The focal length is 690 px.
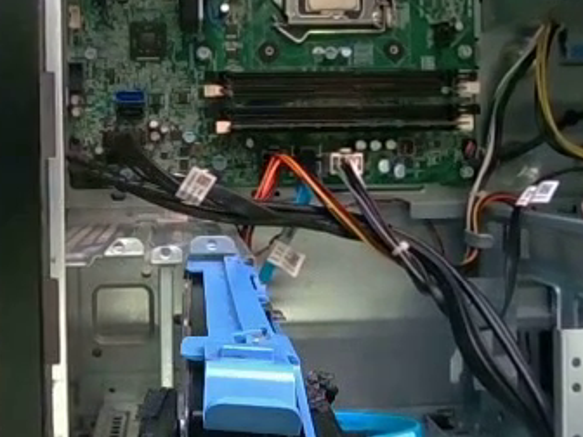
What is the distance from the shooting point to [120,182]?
1.128ft

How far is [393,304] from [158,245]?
0.21 meters

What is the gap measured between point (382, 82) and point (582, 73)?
132 mm

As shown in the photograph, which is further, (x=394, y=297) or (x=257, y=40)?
(x=394, y=297)

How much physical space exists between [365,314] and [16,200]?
0.26 metres

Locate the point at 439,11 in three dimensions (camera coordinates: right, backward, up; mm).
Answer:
(89, -417, 125)

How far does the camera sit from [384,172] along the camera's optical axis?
420 millimetres

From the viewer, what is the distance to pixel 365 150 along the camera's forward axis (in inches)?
16.36

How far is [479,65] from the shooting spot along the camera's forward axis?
0.43 metres

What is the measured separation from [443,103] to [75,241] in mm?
231

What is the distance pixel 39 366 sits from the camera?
243 mm

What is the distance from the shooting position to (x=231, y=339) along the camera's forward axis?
15.5 cm

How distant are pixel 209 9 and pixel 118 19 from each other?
0.05 metres

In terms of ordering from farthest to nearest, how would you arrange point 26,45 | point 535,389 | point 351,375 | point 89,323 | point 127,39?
point 351,375
point 89,323
point 127,39
point 535,389
point 26,45

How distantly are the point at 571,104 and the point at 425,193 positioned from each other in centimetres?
10.7

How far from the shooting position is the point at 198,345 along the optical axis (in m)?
0.15

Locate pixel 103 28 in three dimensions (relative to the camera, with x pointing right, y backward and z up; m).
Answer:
(-0.109, -0.383, 0.111)

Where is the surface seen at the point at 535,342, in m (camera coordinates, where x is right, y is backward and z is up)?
(0.147, -0.450, -0.074)

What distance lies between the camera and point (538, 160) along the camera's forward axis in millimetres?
444

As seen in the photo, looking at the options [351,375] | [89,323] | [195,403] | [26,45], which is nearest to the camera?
[195,403]

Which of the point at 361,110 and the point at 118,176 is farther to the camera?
the point at 361,110

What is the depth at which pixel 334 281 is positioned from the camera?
440mm

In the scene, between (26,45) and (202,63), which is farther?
(202,63)
